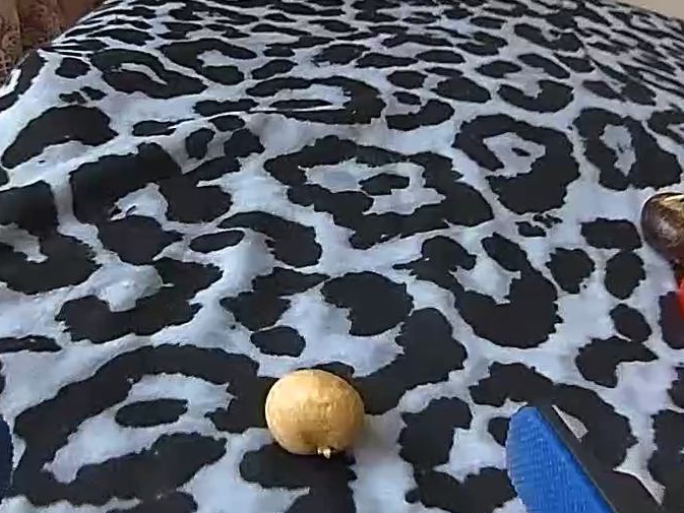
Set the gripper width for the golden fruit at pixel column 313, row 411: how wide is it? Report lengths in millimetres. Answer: ~28 mm
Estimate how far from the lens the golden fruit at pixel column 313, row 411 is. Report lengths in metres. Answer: ~0.170 m
